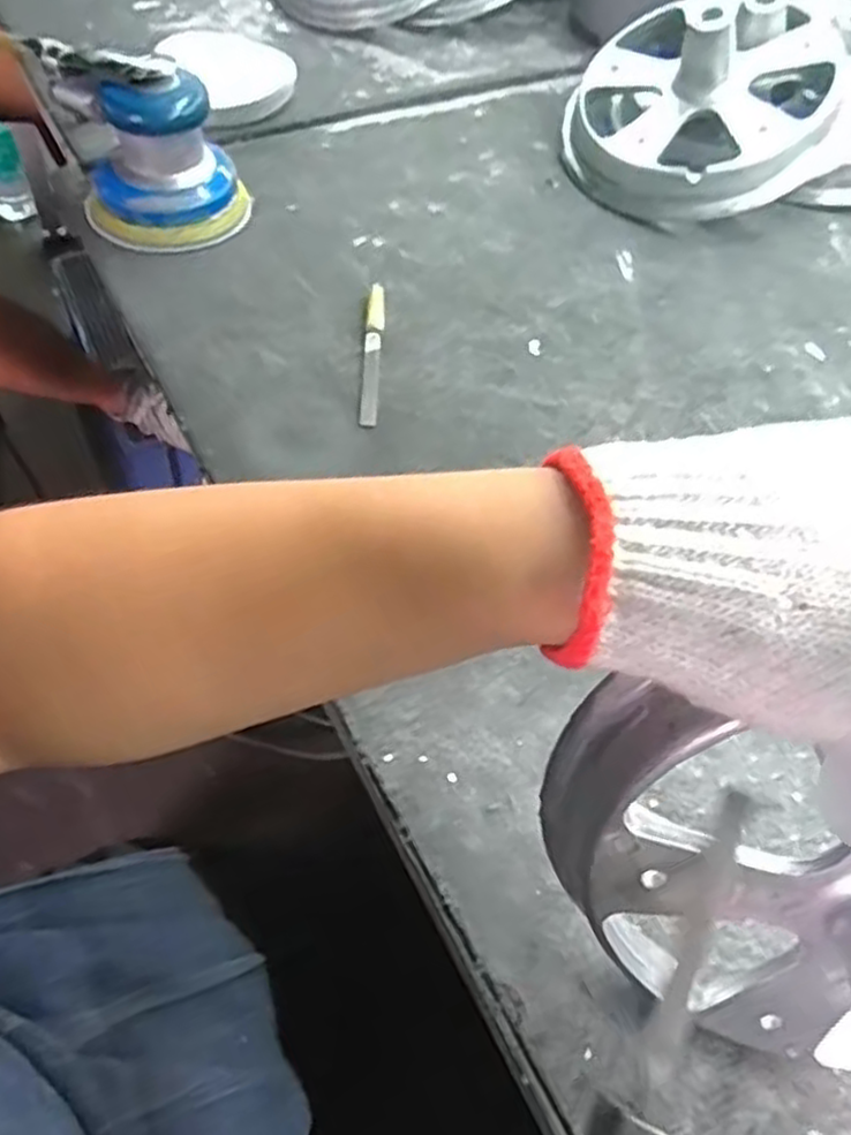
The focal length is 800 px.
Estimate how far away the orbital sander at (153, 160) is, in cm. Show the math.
Edges: (26, 43), (247, 225)
True size ~ 20.5 cm
Size in the image = sqrt((247 - 26)**2 + (225 - 43)**2) = 286 px
Distance from the camera = focal length * true size / size in the image = 800 * 20.5 / 286 = 57.3 cm
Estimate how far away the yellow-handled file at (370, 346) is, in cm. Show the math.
Edges: (376, 283), (368, 428)
True size ~ 9.6 cm
Size in the image = sqrt((376 - 368)**2 + (428 - 283)**2) = 145 px
Distance from the camera = focal length * true size / size in the image = 800 * 9.6 / 145 = 53.0 cm
